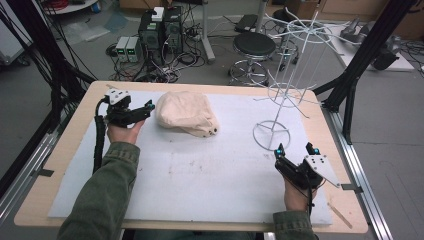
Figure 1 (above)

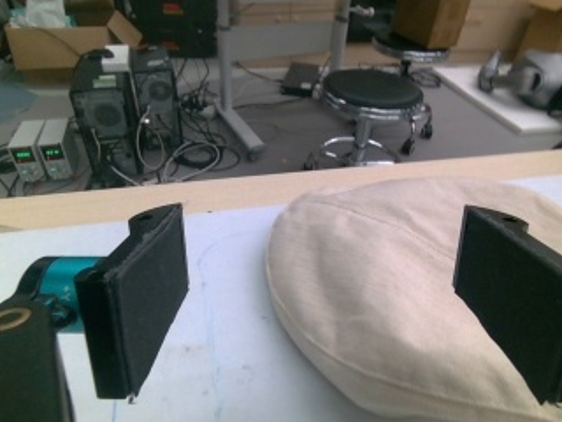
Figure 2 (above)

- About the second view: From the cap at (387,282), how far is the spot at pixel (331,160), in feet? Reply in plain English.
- ~4.4 feet
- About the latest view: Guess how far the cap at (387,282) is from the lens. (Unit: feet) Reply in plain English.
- The cap at (387,282) sits about 0.6 feet away.
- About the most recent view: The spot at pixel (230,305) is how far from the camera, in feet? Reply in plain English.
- The spot at pixel (230,305) sits about 0.8 feet away.
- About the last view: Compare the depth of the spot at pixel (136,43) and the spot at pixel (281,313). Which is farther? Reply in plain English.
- The spot at pixel (136,43) is more distant.
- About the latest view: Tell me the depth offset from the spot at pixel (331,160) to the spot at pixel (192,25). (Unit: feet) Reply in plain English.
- 2.7 feet farther.
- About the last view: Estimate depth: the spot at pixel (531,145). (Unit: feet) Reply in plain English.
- Depth: 6.2 feet.
